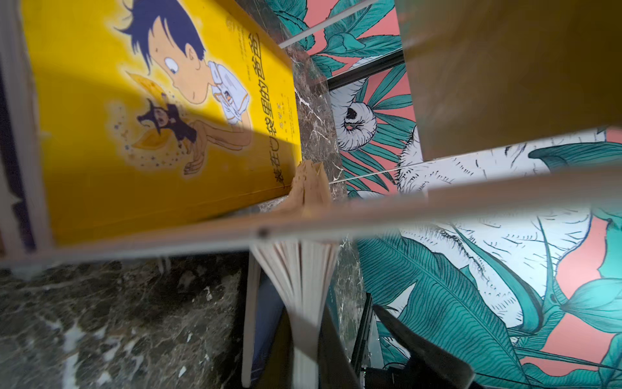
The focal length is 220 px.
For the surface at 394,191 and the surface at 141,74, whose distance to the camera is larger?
The surface at 394,191 is further away.

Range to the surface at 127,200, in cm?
Somewhere near 9.2 centimeters.

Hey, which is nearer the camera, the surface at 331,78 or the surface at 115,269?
It looks like the surface at 115,269 is nearer.

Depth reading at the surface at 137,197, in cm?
It's roughly 9.5 centimeters from the lens.

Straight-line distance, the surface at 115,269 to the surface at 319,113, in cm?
It's about 53.0 centimeters.

